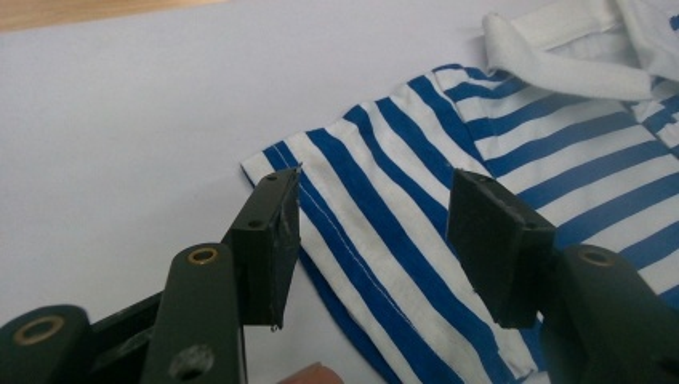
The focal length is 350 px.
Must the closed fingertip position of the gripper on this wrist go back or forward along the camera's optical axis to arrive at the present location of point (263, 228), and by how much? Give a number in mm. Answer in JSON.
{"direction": "back", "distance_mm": 42}

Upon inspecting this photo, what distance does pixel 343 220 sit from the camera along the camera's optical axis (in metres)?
0.129

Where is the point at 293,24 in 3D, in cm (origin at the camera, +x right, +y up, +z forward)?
(-2.4, 8.8, 18.1)

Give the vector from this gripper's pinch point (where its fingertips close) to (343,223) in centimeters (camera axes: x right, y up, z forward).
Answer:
(-0.8, -0.9, 1.7)

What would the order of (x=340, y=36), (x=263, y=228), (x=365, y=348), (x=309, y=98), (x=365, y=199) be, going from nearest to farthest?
(x=263, y=228)
(x=365, y=348)
(x=365, y=199)
(x=309, y=98)
(x=340, y=36)

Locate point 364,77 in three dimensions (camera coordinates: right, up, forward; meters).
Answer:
(0.012, 0.056, 0.169)

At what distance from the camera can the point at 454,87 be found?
160mm

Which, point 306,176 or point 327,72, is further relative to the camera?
point 327,72

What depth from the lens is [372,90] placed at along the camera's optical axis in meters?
0.165

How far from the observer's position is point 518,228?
0.070 m

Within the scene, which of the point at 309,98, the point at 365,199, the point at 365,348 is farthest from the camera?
the point at 309,98

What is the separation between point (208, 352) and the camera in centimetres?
4.6

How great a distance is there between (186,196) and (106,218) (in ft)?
0.087

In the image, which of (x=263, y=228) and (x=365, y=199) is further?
(x=365, y=199)

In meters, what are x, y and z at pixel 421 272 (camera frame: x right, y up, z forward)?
(0.029, -0.028, 0.120)

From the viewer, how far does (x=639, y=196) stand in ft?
0.496

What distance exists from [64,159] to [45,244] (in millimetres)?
33

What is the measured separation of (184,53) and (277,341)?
0.134 meters

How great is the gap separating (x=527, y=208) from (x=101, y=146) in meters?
0.144

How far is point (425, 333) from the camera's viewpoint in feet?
0.359

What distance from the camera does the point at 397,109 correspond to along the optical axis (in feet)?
0.518

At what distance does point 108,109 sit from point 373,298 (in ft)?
0.419

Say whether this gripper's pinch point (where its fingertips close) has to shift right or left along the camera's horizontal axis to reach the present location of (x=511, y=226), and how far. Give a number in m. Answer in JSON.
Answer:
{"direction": "right", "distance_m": 0.026}

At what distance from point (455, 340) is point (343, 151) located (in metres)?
0.081

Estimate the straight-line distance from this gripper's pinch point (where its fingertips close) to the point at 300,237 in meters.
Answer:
0.028

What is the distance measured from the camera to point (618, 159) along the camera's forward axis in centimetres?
16.0

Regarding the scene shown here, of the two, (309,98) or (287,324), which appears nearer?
(287,324)
